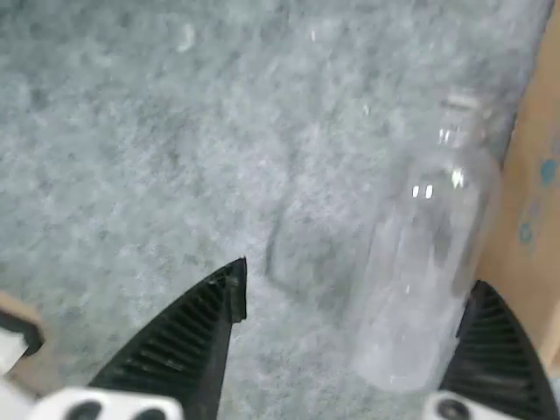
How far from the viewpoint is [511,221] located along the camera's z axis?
14.7cm

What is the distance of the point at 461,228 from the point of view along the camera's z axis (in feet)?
0.558

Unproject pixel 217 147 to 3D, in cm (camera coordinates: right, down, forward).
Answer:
(-2.8, -2.5, 15.6)

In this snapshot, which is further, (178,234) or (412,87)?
(178,234)

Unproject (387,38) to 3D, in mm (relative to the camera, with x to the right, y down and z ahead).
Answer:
(35, -61, 139)

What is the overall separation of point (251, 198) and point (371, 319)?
87 millimetres

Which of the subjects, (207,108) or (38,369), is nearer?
(207,108)

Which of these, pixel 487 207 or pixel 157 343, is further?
pixel 487 207

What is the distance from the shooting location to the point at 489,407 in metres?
0.076

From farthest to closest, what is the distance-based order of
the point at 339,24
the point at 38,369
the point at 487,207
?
1. the point at 38,369
2. the point at 487,207
3. the point at 339,24

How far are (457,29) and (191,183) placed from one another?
0.114m

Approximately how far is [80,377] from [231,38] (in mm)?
191

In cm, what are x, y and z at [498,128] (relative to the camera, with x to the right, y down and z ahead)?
(8.0, -3.1, 15.1)

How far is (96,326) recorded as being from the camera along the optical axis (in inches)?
7.78

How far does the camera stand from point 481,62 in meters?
0.142

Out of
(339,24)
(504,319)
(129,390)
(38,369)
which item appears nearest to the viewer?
(129,390)

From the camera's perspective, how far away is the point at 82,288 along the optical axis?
0.188 meters

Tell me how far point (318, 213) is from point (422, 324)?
0.265 ft

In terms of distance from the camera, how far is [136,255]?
17.9cm

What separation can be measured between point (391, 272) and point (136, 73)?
0.445 ft

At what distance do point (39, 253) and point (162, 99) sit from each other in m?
0.096

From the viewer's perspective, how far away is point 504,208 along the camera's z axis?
0.153 metres

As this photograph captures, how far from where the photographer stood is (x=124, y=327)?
19.7cm
